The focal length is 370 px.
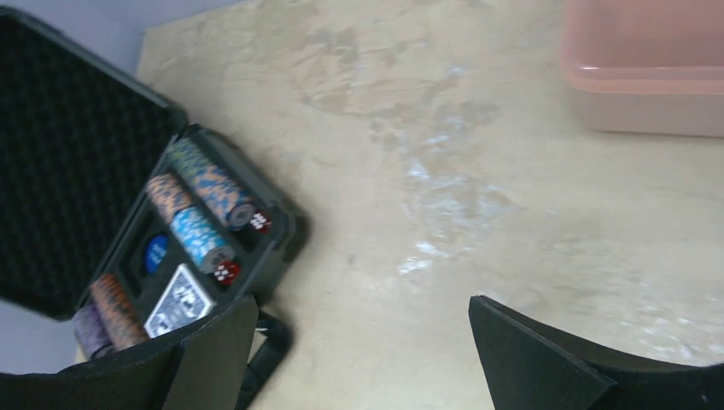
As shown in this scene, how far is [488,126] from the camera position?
0.329 metres

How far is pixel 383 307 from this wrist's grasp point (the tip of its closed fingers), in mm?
211

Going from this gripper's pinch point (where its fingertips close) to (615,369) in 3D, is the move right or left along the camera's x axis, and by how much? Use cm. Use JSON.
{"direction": "right", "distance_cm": 4.5}

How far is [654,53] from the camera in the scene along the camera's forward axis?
0.180 m

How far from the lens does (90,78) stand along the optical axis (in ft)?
1.382

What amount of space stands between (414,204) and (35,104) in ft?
1.470

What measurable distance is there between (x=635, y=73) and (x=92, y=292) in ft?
1.905

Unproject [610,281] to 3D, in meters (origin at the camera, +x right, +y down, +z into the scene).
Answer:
(0.177, 0.053, 0.269)

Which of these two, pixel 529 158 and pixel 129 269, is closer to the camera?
pixel 529 158

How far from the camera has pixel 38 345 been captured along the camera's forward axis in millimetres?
560

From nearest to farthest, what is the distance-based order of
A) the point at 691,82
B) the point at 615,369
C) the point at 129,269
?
the point at 615,369
the point at 691,82
the point at 129,269

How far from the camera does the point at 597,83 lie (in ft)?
0.626

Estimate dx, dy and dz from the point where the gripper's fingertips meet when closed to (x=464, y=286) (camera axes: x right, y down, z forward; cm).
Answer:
(8.4, 3.0, 17.1)

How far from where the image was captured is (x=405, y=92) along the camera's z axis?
37.4 centimetres

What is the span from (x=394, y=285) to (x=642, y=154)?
0.734 ft

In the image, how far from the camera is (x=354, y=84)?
405mm

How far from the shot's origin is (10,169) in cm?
44.3

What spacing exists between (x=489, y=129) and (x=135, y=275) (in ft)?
1.501

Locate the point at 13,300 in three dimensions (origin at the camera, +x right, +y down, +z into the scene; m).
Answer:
(-0.460, 0.117, 0.474)

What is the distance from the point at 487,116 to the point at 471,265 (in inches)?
5.21

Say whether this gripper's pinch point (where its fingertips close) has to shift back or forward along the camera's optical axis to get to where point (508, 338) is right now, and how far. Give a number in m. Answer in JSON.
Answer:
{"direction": "back", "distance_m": 0.040}

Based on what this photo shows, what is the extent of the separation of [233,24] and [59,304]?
0.456 m

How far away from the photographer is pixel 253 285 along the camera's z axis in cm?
36.9

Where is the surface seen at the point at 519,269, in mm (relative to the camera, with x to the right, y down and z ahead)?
(122, 48, 299)

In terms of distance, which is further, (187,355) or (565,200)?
(565,200)

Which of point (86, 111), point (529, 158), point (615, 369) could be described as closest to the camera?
point (615, 369)
